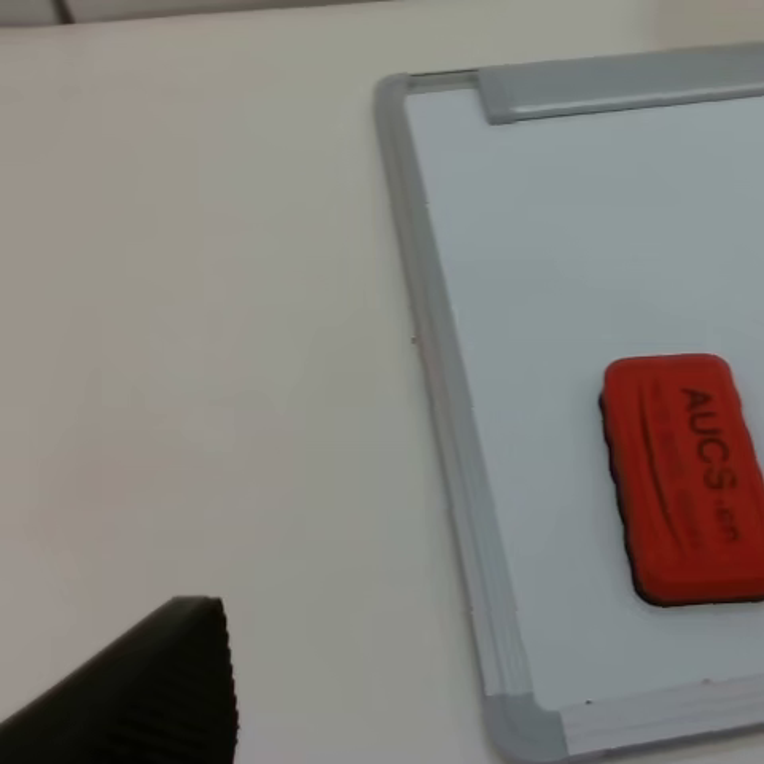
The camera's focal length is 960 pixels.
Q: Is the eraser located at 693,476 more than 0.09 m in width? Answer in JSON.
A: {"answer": false}
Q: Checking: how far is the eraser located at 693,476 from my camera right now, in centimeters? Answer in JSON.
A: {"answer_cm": 39.3}
